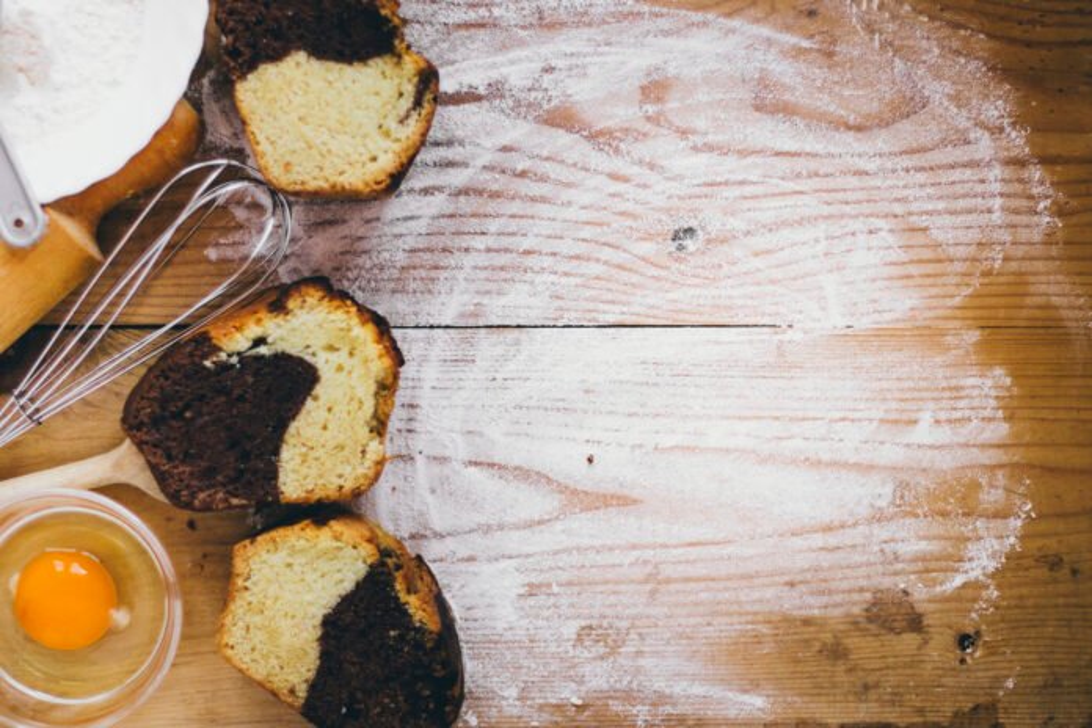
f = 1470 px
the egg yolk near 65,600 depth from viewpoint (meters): 0.526
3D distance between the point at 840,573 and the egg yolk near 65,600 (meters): 0.288
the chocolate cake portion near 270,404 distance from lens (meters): 0.521
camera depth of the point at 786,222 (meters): 0.559
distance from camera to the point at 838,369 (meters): 0.565
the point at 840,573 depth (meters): 0.568
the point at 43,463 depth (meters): 0.544
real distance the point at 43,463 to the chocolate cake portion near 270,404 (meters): 0.094
